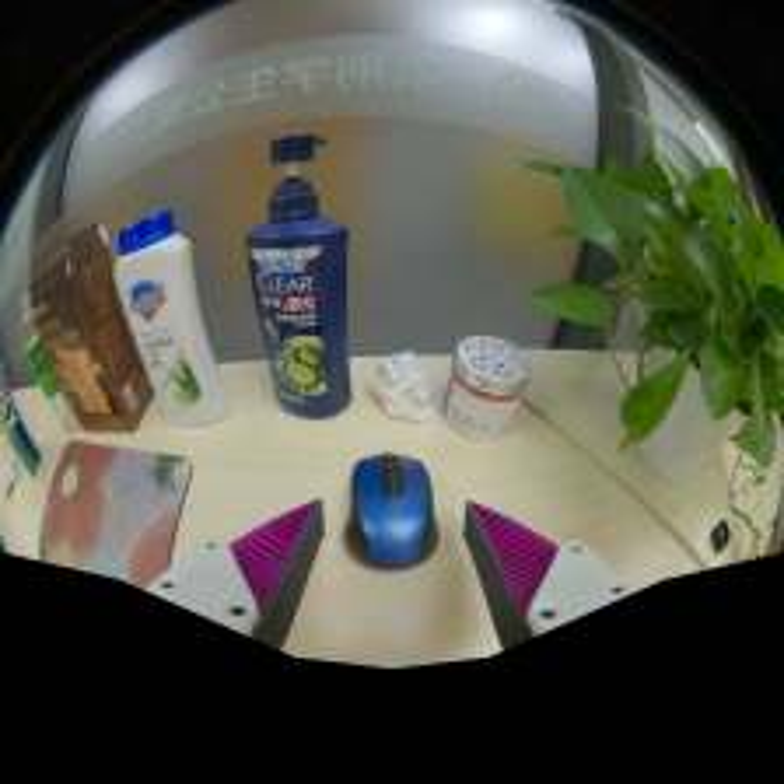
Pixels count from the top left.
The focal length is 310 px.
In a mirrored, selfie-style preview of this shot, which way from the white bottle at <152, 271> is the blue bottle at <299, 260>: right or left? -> Left
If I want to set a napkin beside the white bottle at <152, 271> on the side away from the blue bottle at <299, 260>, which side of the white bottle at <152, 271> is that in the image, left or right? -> Left
